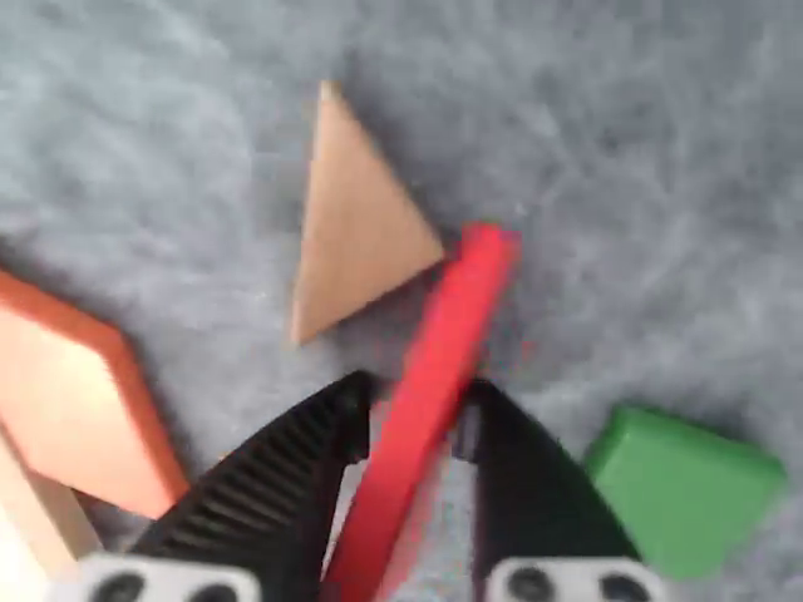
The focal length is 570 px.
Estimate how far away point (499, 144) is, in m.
0.094
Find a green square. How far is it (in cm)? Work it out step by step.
Pixel: (690, 489)
Edge pixels: (597, 441), (748, 534)
Span in pixels = sqrt((748 - 597)^2 + (534 - 441)^2) = 177 px
Physical span: about 4.0 cm
Depth = focal length * physical span / span in pixels = 570 * 4.0 / 177 = 12.9 cm
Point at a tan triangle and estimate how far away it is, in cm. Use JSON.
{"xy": [369, 241], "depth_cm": 9.6}
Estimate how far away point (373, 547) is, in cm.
9.4
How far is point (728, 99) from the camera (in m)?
0.089
